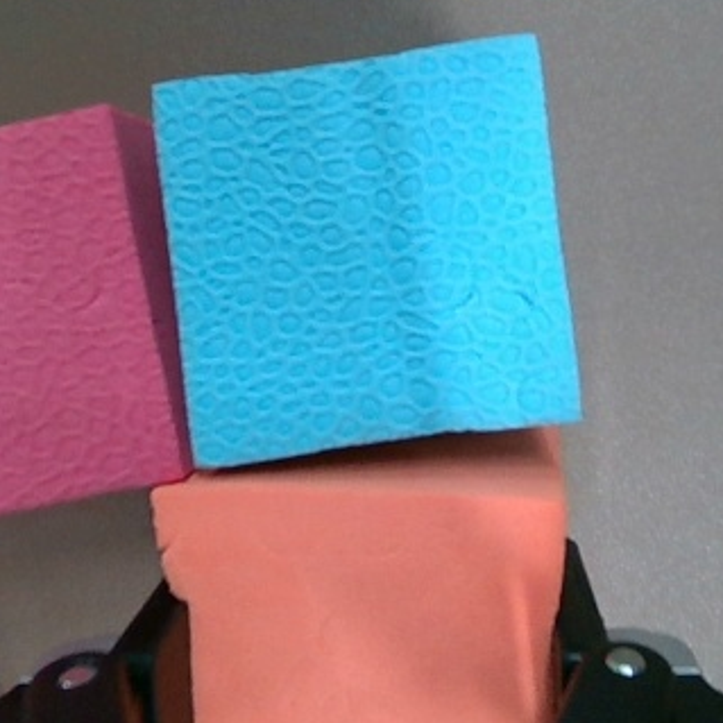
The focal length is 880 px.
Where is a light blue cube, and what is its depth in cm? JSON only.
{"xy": [366, 216], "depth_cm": 13.1}
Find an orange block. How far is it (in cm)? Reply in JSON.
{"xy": [370, 590], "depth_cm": 12.5}
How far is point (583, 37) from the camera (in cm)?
19.5
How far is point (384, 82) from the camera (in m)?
0.132
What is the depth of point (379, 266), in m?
0.130
